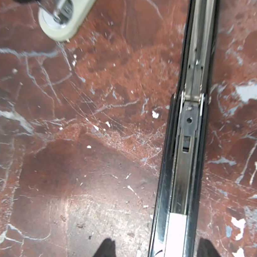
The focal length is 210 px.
The camera depth at the point at (50,210) is 20.3cm.
The 3D distance between the point at (38,182) and the point at (251,242) comes to 19.0cm.
The camera's distance to the point at (251,111) comes out to 16.0cm.
